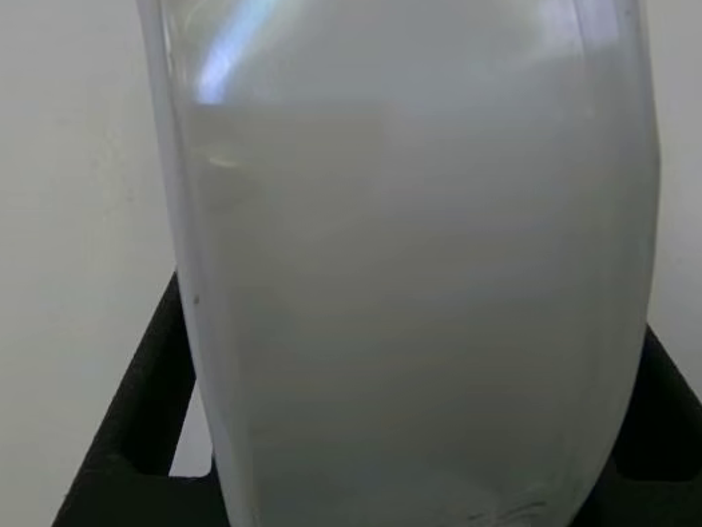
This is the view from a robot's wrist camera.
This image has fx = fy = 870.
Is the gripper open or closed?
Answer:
Open, with its fingers apart
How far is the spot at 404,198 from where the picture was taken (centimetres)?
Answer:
6.4cm
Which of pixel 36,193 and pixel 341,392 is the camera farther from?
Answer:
Pixel 36,193
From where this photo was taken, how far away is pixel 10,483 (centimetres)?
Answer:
14.5cm
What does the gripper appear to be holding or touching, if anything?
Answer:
A cloudy, whitish object with a shiny surface
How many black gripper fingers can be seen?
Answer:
Two black gripper fingers can be seen.
